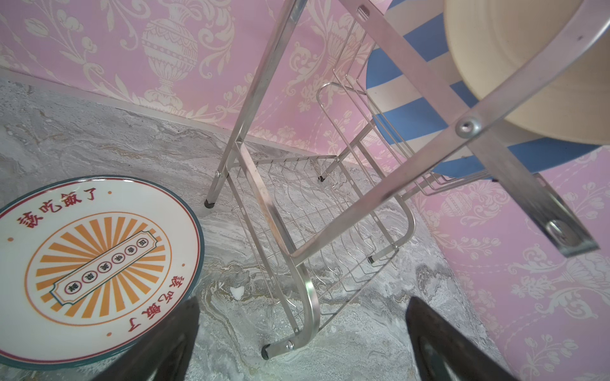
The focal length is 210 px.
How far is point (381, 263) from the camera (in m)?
0.535
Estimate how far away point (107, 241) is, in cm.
26.0
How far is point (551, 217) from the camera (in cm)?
10.1
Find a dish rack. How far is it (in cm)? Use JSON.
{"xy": [318, 210], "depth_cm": 51.5}
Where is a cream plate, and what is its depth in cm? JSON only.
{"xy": [102, 238], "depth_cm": 25.9}
